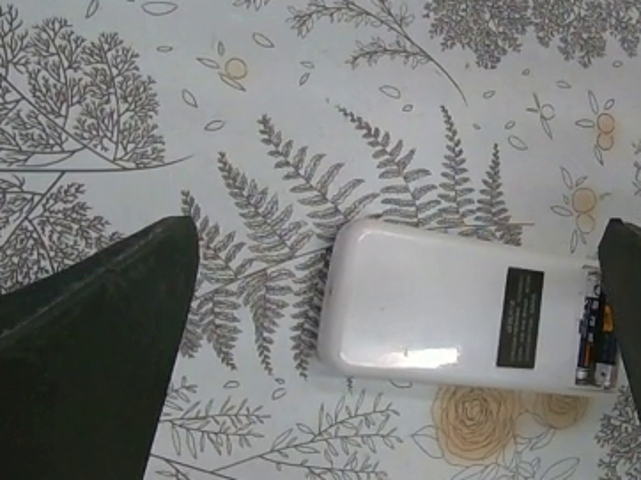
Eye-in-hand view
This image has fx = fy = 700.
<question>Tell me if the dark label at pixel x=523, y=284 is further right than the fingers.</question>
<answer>Yes</answer>
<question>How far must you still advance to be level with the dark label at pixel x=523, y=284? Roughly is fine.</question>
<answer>5 centimeters</answer>
